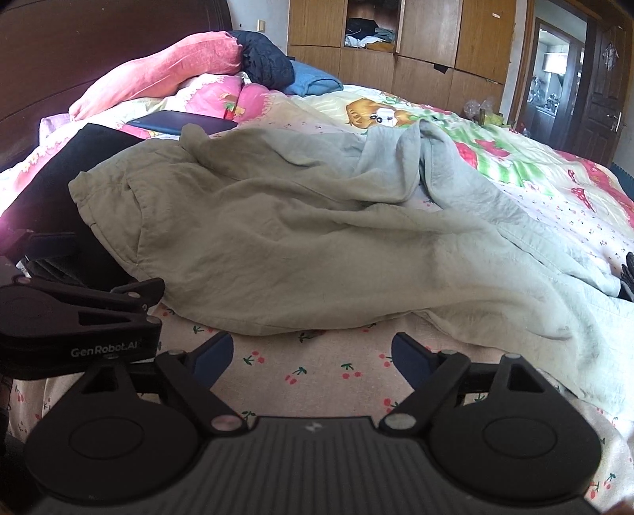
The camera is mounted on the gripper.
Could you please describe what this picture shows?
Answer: A robot gripper is held in front of a bed covered with patterned bedding and a crumpled garment, with wooden cabinets and an open doorway in the background.
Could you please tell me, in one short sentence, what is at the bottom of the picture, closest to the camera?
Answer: It is a black robotic gripper with two fingers.
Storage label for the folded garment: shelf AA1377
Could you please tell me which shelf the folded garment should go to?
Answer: Shelf AA1377
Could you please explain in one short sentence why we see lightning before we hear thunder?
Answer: Light travels much faster through air than sound does.
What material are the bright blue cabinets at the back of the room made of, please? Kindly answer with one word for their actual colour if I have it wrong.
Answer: Brown
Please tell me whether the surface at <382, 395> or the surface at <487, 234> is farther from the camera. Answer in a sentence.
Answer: Of the surface at <382, 395> and the surface at <487, 234>, the more distant from the viewpoint is the surface at <487, 234>.
